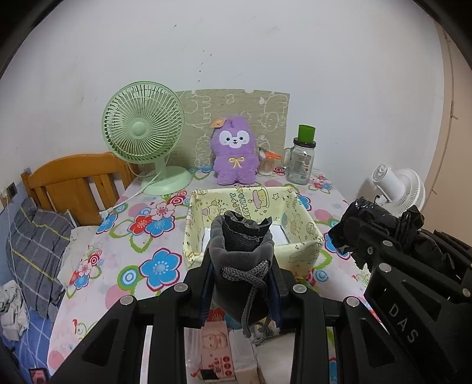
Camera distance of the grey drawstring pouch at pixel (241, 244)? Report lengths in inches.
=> 4.4 inches
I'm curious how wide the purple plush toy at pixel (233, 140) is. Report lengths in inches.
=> 4.9 inches
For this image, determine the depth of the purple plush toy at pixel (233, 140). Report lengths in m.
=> 0.520 metres
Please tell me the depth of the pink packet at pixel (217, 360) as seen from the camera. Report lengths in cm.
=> 17.3 centimetres
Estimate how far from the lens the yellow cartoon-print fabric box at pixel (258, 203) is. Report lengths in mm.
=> 360 millimetres
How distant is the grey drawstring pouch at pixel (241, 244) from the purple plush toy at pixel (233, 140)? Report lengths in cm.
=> 46.5 centimetres
